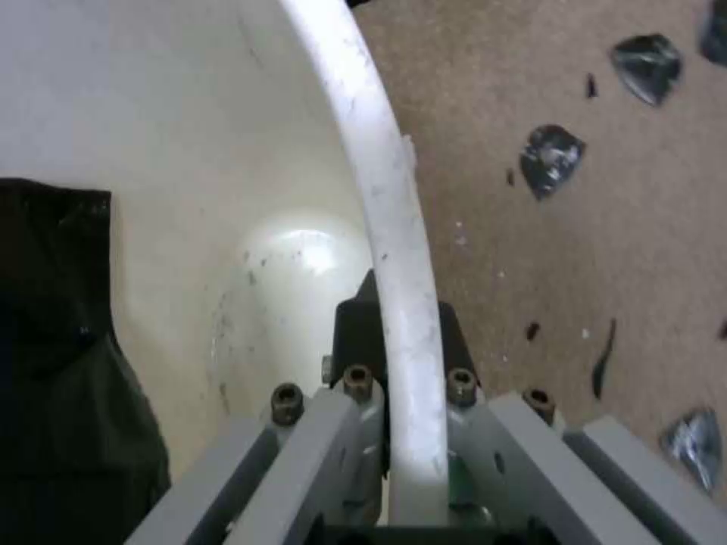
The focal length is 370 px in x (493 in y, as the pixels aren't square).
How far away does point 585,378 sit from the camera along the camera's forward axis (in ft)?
1.146

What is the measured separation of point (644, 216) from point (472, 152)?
17.0 centimetres

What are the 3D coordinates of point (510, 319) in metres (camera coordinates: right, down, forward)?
(0.148, 0.034, 0.370)

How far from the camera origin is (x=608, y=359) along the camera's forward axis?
34.6 centimetres

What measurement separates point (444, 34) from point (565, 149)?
6.57 inches

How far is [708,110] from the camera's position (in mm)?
349

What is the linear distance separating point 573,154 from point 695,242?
0.400ft

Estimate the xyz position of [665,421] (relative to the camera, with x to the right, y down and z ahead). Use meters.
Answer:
(0.274, 0.100, 0.330)

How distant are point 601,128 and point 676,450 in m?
0.236

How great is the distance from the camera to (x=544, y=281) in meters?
0.365

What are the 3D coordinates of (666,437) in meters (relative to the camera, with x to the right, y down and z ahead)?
(0.273, 0.111, 0.328)

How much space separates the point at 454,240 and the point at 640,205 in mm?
177

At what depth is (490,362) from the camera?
1.221ft

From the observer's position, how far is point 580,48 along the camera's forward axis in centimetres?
38.5

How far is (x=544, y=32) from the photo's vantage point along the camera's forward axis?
39.6cm

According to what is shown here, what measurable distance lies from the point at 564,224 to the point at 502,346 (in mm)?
111

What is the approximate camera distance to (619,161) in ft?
1.186

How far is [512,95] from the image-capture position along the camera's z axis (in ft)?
1.297
